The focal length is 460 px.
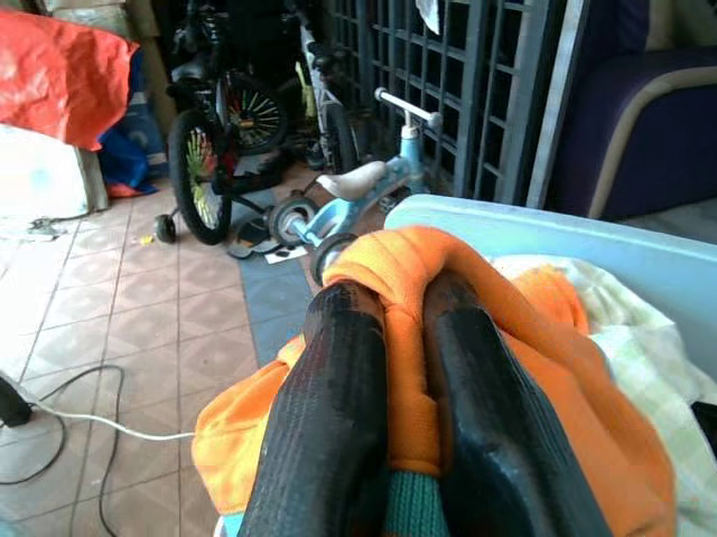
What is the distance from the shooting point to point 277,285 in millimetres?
1356

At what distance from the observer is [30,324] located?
50.74 inches

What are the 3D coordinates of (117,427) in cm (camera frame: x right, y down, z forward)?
(-53.4, 36.4, 99.4)

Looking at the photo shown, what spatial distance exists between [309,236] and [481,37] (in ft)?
2.346

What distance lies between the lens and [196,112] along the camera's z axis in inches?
57.46

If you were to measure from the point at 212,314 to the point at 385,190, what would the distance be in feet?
2.058

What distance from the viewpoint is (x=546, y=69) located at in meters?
1.081

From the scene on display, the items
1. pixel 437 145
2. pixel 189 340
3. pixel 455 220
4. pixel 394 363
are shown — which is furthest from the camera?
pixel 437 145

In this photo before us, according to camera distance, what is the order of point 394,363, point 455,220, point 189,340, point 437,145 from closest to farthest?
point 394,363
point 455,220
point 189,340
point 437,145

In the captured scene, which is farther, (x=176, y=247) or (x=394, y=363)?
(x=176, y=247)

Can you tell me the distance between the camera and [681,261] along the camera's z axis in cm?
35.7

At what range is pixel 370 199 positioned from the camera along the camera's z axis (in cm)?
137.7

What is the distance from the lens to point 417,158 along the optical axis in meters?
1.401

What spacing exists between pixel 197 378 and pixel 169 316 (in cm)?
26.9

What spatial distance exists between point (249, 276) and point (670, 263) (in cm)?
119.4

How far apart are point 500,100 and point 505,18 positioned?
189 mm

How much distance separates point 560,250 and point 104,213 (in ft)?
5.976

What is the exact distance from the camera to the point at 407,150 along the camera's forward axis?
4.542ft

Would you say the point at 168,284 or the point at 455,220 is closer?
the point at 455,220

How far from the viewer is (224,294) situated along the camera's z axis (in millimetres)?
1338

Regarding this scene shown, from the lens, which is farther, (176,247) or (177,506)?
(176,247)

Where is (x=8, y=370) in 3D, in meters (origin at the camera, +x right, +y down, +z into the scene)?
(-0.896, 0.276, 1.154)

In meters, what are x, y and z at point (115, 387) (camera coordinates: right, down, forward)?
(-0.587, 0.301, 1.089)
